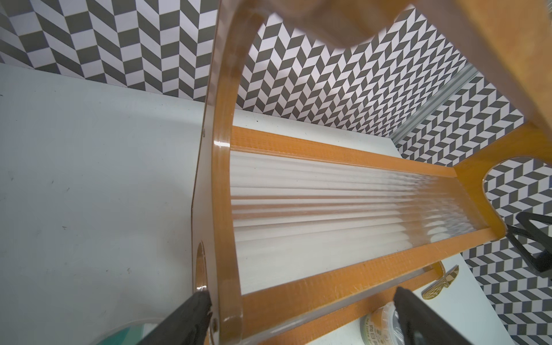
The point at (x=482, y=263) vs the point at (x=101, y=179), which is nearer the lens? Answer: point at (x=101, y=179)
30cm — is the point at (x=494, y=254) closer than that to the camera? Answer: No
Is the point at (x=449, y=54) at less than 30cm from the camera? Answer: No
